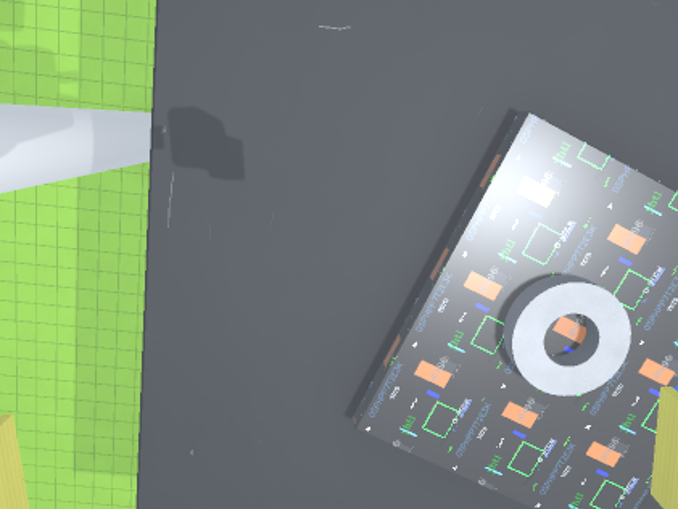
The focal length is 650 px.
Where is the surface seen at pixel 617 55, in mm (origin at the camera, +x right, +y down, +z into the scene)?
(159, -113, 373)

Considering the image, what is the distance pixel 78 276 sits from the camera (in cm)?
128.0

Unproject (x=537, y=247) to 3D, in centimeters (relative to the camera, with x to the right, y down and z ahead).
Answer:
(11.5, -0.4, 37.4)

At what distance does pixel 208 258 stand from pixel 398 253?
115 millimetres

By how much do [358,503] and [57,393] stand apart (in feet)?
3.564

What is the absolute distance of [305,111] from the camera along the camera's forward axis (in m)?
0.377

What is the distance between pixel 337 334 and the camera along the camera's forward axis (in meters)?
0.403

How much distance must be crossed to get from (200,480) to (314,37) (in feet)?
0.941

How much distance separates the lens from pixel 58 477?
1.366 m

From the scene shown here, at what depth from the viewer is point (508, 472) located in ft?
1.319

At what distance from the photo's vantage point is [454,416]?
1.292 ft

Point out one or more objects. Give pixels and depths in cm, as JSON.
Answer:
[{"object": "box", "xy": [604, 240], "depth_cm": 37.4}]

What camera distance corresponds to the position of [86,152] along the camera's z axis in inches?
31.77

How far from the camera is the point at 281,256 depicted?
39.3 centimetres
